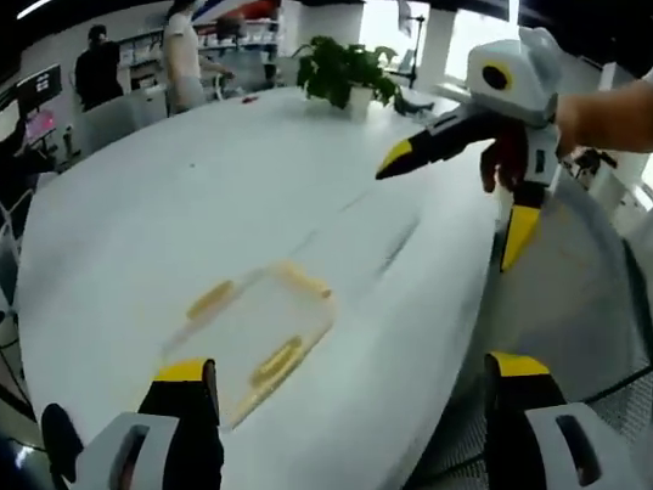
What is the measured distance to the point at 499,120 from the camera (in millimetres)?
178

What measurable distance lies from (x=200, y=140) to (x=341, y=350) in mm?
676

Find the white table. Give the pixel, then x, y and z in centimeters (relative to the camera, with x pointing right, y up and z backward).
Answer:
(174, 215), at (-25.5, 4.7, -37.6)

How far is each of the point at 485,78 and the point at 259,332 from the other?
1.028ft

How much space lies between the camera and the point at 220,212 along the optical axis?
386 millimetres

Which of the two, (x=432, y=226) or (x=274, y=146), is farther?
(x=274, y=146)

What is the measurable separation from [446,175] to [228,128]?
2.102ft

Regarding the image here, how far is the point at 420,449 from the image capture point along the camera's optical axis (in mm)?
159

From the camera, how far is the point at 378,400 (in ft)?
0.649

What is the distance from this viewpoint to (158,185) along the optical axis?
44.8 centimetres

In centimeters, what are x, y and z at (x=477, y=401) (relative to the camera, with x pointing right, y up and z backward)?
(14.3, -15.6, -18.6)

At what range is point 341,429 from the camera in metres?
0.178

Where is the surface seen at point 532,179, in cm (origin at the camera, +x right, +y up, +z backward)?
(15.6, 5.1, -14.7)

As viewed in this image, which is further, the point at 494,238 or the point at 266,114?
the point at 266,114

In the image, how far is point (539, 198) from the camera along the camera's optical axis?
142 millimetres

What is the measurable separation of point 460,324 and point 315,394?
0.176 meters

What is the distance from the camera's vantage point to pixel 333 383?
210 millimetres

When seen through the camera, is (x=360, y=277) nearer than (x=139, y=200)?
Yes
